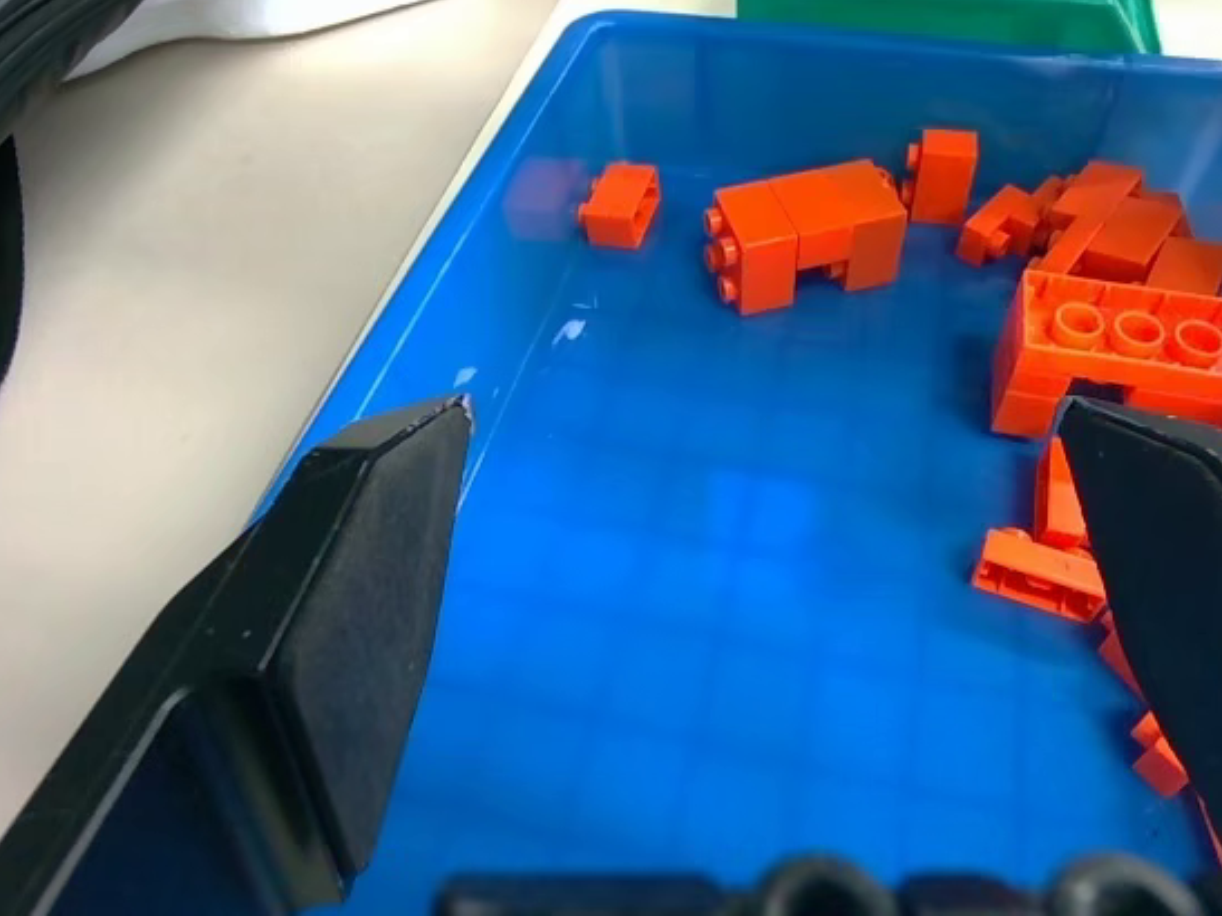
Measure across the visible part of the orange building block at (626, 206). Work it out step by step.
True size ~ 2.1 cm
Edge pixels: (592, 192), (650, 217)
Size in the image = sqrt((650 - 592)**2 + (217 - 192)**2) = 63 px
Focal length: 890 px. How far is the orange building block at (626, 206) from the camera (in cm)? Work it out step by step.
Depth = focal length * true size / size in the image = 890 * 2.1 / 63 = 29.7 cm
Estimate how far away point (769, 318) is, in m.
0.28
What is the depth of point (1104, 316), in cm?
23.5
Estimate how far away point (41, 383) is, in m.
0.29
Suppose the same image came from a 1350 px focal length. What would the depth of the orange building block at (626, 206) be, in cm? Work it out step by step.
Depth = focal length * true size / size in the image = 1350 * 2.1 / 63 = 45.0 cm
